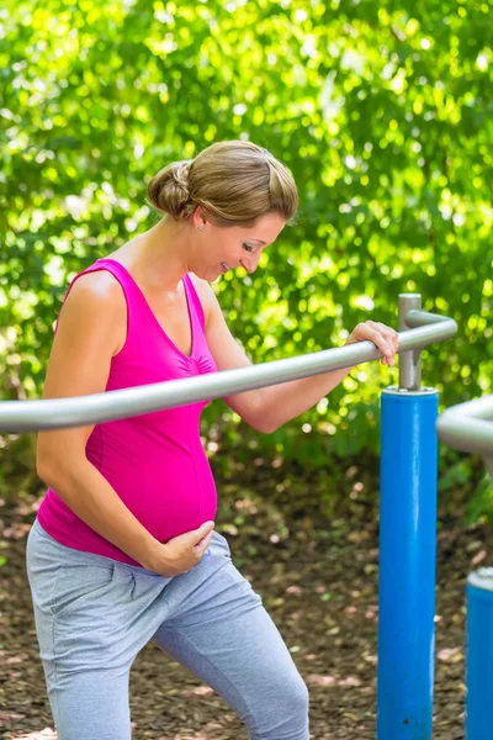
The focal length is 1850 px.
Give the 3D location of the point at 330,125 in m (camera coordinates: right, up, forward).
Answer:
(0.36, 1.03, 7.80)

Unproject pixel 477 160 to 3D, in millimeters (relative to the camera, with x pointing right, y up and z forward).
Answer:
(908, 821, 7268)

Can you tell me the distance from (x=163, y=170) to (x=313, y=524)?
183 inches

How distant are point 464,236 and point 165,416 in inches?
169

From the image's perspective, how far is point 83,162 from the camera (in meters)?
8.03

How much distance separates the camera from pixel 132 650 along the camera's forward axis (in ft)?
10.6

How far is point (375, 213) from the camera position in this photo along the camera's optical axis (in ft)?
25.2

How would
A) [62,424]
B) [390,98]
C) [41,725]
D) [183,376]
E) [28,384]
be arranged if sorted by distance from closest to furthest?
1. [62,424]
2. [183,376]
3. [41,725]
4. [390,98]
5. [28,384]

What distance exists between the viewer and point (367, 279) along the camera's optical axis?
24.9ft

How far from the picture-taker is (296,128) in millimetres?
7341

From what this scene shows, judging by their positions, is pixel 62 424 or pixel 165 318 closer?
pixel 62 424

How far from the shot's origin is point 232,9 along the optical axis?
761cm

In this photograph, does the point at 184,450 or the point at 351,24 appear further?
the point at 351,24

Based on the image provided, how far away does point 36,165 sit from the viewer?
25.9ft

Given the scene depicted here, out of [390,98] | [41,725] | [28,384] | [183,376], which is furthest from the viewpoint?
[28,384]

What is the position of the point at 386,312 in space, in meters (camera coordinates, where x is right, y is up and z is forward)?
(0.56, 0.23, 7.40)

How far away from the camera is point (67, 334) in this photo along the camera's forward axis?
122 inches

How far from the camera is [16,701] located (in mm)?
5635

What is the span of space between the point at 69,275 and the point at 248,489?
136 centimetres

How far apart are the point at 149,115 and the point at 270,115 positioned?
0.57 m

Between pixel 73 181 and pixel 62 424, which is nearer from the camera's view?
pixel 62 424

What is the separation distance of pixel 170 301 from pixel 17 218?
4.80 meters

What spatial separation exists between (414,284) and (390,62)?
0.89 m
